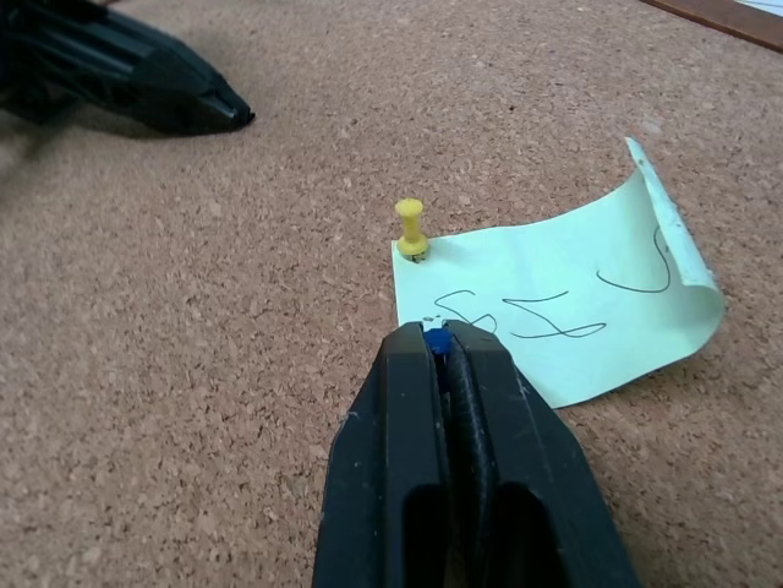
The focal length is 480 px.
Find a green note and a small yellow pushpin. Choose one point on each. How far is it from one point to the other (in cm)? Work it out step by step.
Green note: pixel (600, 294), depth: about 11.0 cm
Small yellow pushpin: pixel (414, 245), depth: about 12.1 cm
Difference in the image plane: about 4.4 cm
Depth difference = 12.1 - 11.0 = 1.1 cm
Total distance = sqrt(difference in the image plane^2 + depth difference^2) = sqrt(4.4^2 + 1.1^2) = 4.5 cm
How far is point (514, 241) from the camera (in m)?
0.123
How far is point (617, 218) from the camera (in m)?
0.120
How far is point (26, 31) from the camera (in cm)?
16.0
